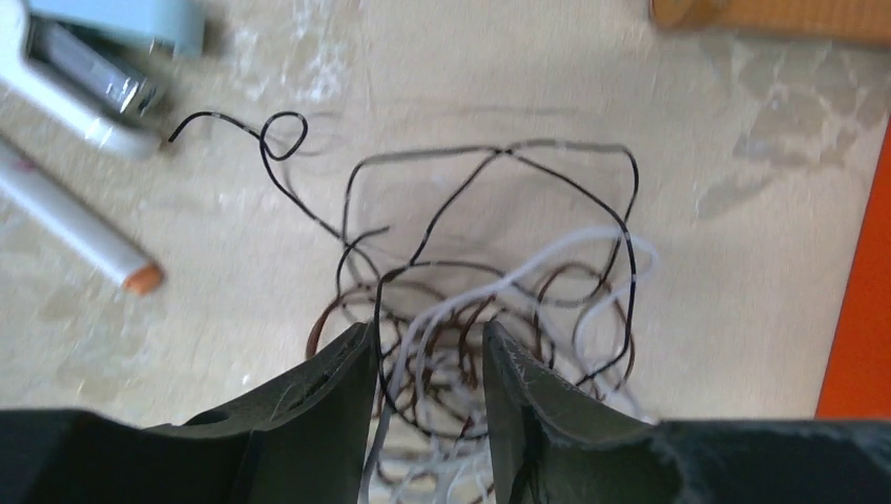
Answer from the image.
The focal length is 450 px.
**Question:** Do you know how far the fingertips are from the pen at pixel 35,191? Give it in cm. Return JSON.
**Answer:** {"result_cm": 15.1}

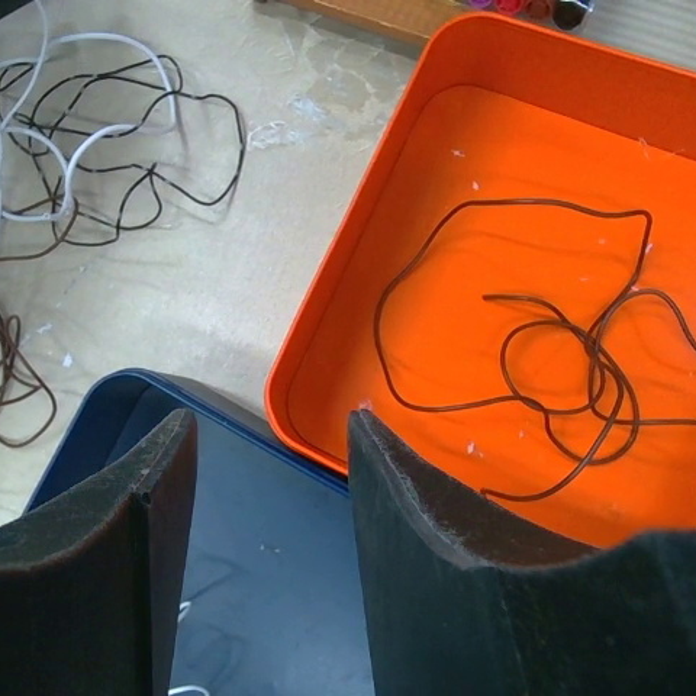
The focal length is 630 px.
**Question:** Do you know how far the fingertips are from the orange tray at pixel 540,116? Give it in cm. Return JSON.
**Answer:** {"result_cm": 22.1}

